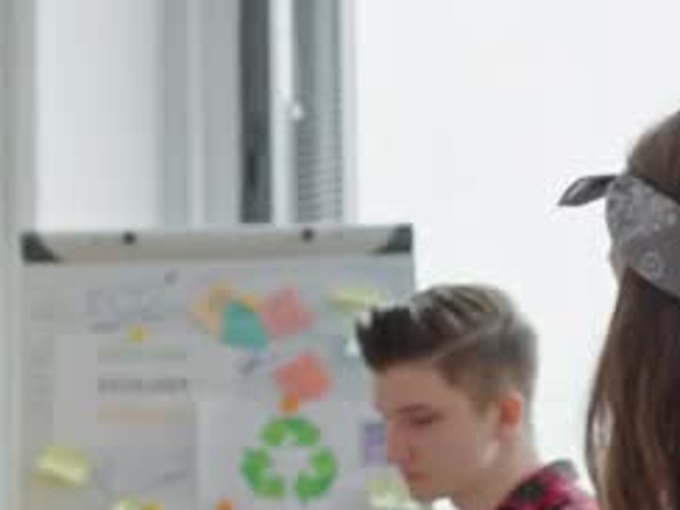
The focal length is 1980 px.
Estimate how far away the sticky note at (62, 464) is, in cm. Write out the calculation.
Edge pixels: (34, 458), (90, 472)
True span ~ 10.1 cm
Span in the image = sqrt((90 - 34)**2 + (472 - 458)**2) = 58 px
Distance = focal length * true span / span in the image = 1980 * 10.1 / 58 = 344.8 cm
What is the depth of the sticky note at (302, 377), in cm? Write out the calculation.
Edge pixels: (278, 388), (328, 368)
True span ~ 9.3 cm
Span in the image = sqrt((328 - 278)**2 + (388 - 368)**2) = 54 px
Distance = focal length * true span / span in the image = 1980 * 9.3 / 54 = 341.0 cm
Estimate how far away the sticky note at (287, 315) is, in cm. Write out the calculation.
Edge pixels: (275, 292), (296, 333)
True span ~ 7.8 cm
Span in the image = sqrt((296 - 275)**2 + (333 - 292)**2) = 46 px
Distance = focal length * true span / span in the image = 1980 * 7.8 / 46 = 335.7 cm
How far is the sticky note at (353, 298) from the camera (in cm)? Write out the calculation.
Edge pixels: (328, 300), (387, 300)
True span ~ 10.2 cm
Span in the image = 387 - 328 = 59 px
Distance = focal length * true span / span in the image = 1980 * 10.2 / 59 = 342.3 cm
